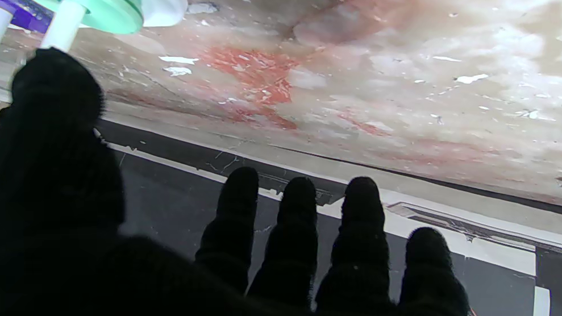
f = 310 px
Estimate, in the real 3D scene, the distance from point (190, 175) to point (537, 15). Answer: 58.5cm
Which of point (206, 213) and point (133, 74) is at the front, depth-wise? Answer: point (133, 74)
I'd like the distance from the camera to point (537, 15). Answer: 11.8cm
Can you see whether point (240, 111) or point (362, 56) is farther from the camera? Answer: point (240, 111)
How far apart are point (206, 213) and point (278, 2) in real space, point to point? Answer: 49.6cm
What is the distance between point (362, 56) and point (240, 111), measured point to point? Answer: 22.7cm
